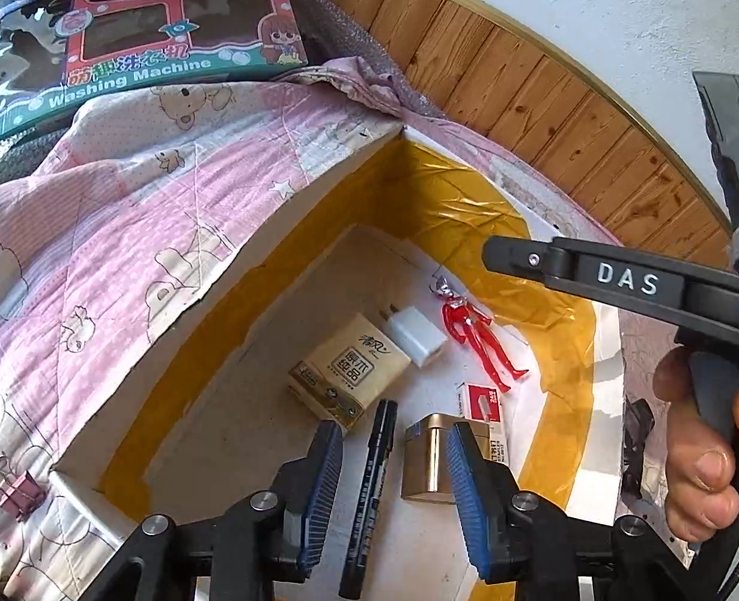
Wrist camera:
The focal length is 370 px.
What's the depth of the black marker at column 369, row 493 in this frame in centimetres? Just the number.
21.8

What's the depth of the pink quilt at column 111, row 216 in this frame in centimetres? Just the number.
26.8

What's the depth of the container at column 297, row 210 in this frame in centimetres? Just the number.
19.5

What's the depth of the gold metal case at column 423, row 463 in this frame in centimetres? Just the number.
21.2

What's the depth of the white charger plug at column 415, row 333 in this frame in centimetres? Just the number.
28.7

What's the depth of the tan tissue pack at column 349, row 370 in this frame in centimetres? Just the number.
24.1

